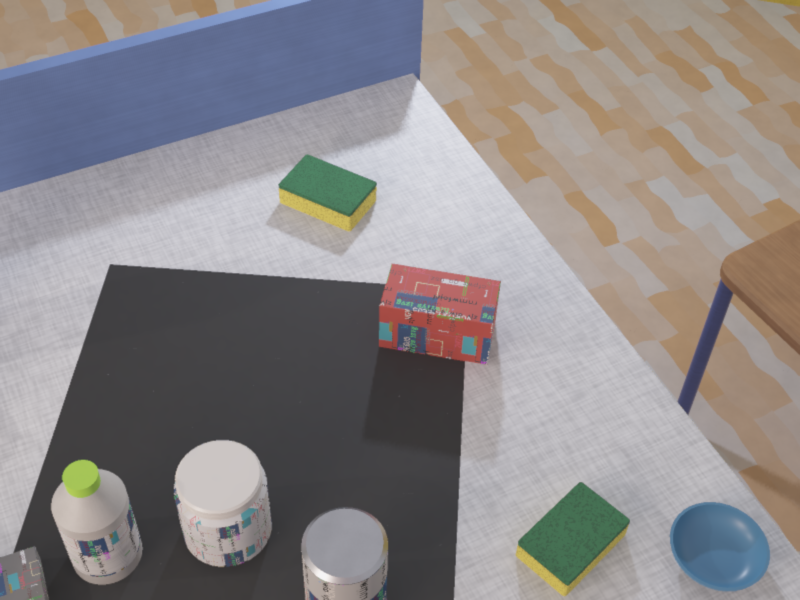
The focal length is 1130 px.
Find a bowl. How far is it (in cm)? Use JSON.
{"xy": [719, 546], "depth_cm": 108.8}
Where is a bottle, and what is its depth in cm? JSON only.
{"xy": [96, 523], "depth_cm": 97.9}
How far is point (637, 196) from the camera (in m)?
2.617
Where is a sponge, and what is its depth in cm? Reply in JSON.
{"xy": [328, 192], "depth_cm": 136.1}
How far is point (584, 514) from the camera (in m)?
1.080
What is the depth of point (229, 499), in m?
1.000
